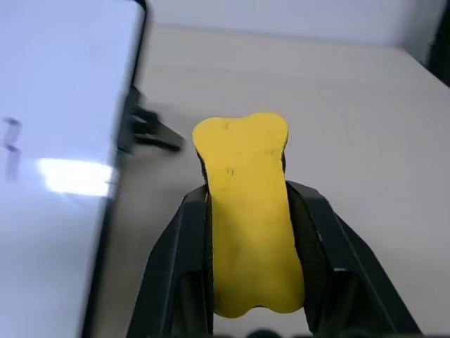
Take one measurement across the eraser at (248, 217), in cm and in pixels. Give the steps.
True size ≈ 6.3 cm
Edges: (238, 118), (257, 306)
Size in pixels = √((257 − 238)² + (306 − 118)²) = 189 px
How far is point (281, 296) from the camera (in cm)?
7.5
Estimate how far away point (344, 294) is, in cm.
6.3
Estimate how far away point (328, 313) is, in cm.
6.6
